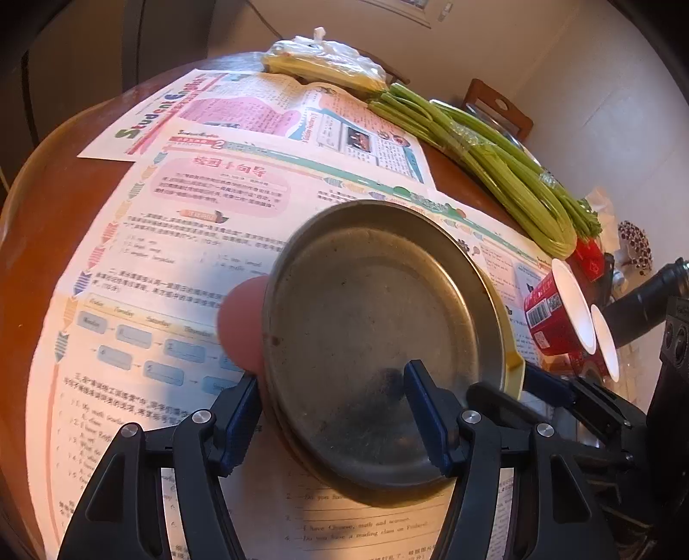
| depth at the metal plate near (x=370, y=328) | 12.6 cm |
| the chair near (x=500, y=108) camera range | 83.5 cm |
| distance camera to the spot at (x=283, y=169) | 19.6 cm |
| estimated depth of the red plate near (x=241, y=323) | 9.9 cm |
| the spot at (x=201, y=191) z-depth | 16.0 cm |
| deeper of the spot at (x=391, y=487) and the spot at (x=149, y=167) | the spot at (x=149, y=167) |
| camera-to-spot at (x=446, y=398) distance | 8.8 cm |
